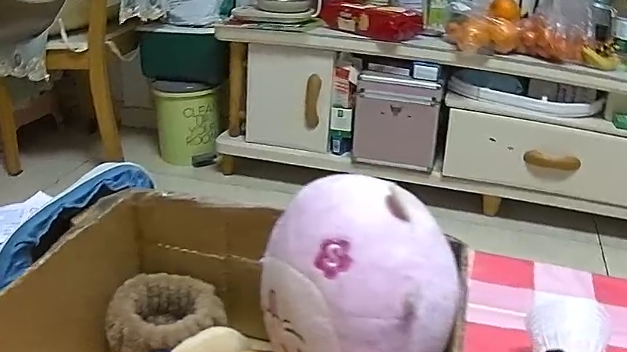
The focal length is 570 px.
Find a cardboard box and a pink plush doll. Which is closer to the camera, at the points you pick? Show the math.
Cardboard box: pixel (40, 333), depth ≈ 24.5 cm
Pink plush doll: pixel (360, 281), depth ≈ 20.6 cm
Comparison: 20.6 < 24.5
Closer to the camera: pink plush doll
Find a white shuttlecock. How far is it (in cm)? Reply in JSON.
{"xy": [575, 326], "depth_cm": 31.8}
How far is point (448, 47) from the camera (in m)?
1.209
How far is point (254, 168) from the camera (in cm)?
152.3
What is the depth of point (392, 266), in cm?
20.8
